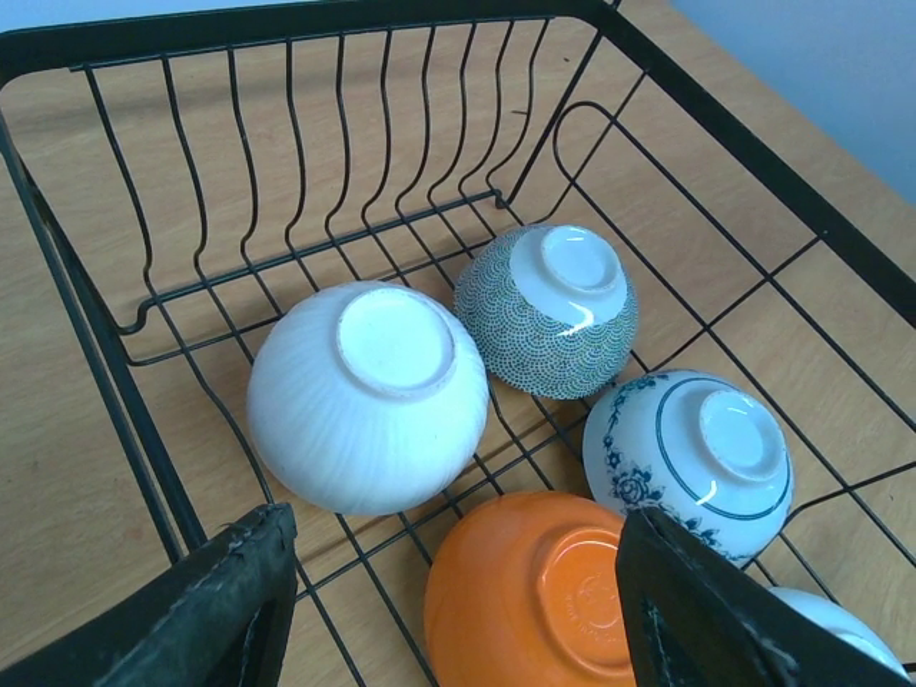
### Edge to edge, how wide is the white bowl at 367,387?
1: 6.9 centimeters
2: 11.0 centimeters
2

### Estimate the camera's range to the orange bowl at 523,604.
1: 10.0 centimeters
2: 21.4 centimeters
2

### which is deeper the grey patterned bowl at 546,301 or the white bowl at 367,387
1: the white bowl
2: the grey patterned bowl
2

